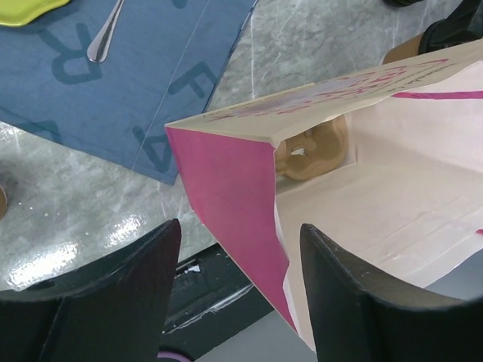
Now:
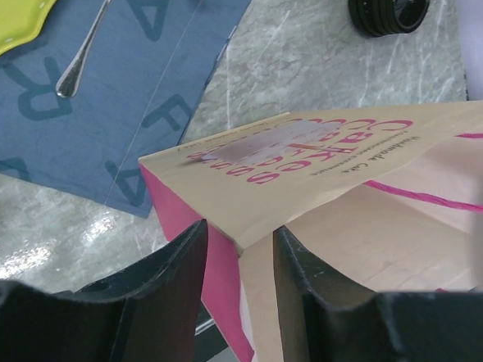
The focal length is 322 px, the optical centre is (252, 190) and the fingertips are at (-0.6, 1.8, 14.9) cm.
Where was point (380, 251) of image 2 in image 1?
[413, 203]
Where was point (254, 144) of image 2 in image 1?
[282, 100]
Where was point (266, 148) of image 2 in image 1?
[294, 100]
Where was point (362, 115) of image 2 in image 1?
[392, 66]
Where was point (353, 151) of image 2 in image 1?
[387, 83]
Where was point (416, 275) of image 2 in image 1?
[453, 221]
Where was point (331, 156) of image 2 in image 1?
[363, 91]
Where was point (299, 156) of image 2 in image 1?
[329, 97]
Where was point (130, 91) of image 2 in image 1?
[157, 57]
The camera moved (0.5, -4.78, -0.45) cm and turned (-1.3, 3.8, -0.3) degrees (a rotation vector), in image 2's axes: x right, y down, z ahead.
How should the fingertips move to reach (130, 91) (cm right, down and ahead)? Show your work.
In image 1: (157, 57)
Lens distortion: small
With the camera's turn undone = (157, 57) rotated by (1.3, -3.8, 0.3) degrees = (133, 45)
Shift in y = 45 - 91 = -46 px
Pixels from centre = 45 - 190 = -145 px
Depth = (focal length * move down - pixels from centre * move ahead) / shift = (322 * (-4.78) - (-145) * (-0.45)) / (-46) = (-1539.16 - 65.25) / (-46) = -1604.41 / (-46) = 34.9 cm
Right of the camera = (x - centre x) * depth / focal length = (130 - 252) * 34.9 / 322 = -13.2 cm
Down from the camera = (y - centre y) * depth / focal length = (91 - 190) * 34.9 / 322 = -10.7 cm
Offset = (right, down, depth) - fingertips = (-13.2, -10.7, 34.9) - (-0.6, 1.8, 14.9) = (-12.6, -12.5, 20.0) cm
Between the fingers? no
